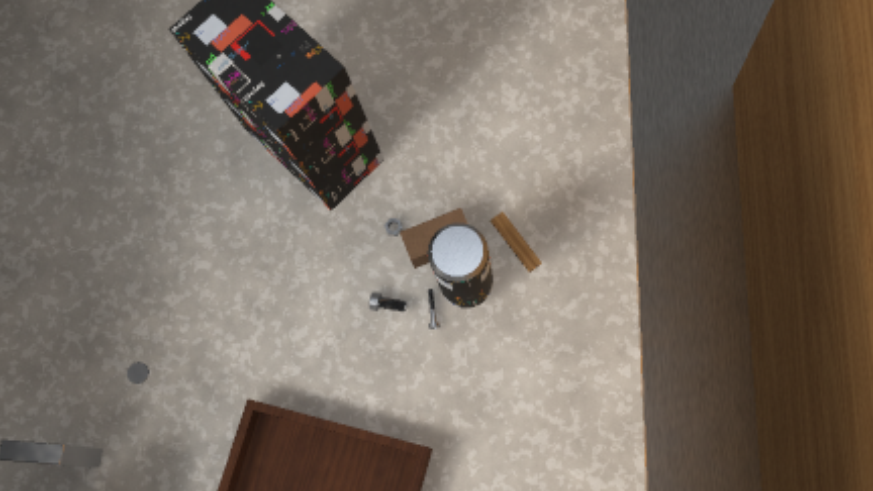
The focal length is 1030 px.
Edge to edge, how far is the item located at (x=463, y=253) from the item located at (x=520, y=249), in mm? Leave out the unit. 30
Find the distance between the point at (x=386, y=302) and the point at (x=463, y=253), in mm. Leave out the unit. 147
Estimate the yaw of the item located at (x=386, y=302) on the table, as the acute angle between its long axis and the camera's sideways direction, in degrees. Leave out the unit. 11
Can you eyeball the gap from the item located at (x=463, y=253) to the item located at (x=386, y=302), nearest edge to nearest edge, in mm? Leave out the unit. 35
